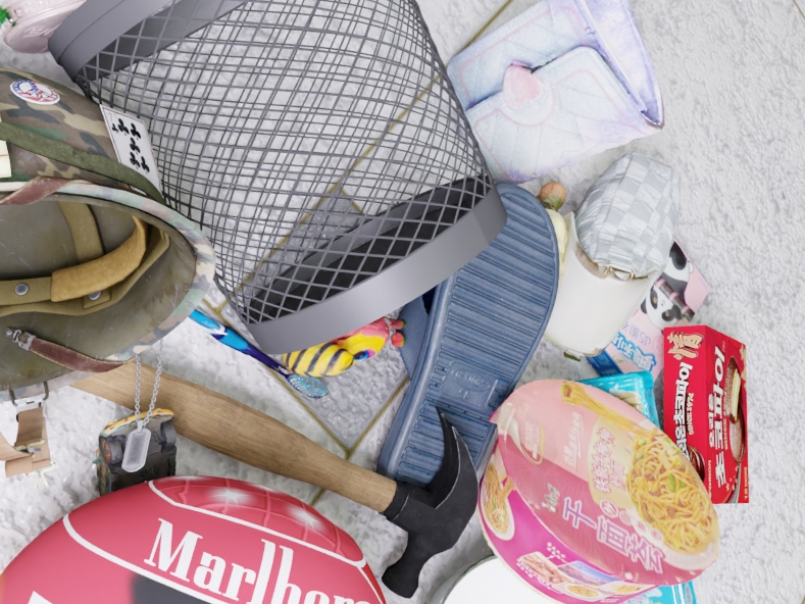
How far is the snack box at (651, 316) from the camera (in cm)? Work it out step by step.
Edge pixels: (686, 252), (596, 374)
Physical span across the view ~ 14.0 cm
Span in the image = sqrt((686 - 596)**2 + (374 - 252)**2) = 152 px
Focal length ~ 940 px
Depth = focal length * physical span / span in the image = 940 * 14.0 / 152 = 86.6 cm
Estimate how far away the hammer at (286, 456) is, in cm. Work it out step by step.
Edge pixels: (79, 381), (413, 596)
Physical span across the view ~ 27.1 cm
Span in the image = sqrt((413 - 79)**2 + (596 - 381)**2) = 397 px
Depth = focal length * physical span / span in the image = 940 * 27.1 / 397 = 64.2 cm
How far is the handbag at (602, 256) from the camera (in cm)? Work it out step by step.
Edge pixels: (614, 161), (608, 345)
Physical span across the view ~ 15.6 cm
Span in the image = sqrt((614 - 608)**2 + (345 - 161)**2) = 184 px
Depth = focal length * physical span / span in the image = 940 * 15.6 / 184 = 79.7 cm
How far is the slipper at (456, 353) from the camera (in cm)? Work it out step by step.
Edge pixels: (533, 194), (394, 478)
Physical span across the view ~ 24.6 cm
Span in the image = sqrt((533 - 394)**2 + (478 - 194)**2) = 316 px
Depth = focal length * physical span / span in the image = 940 * 24.6 / 316 = 73.2 cm
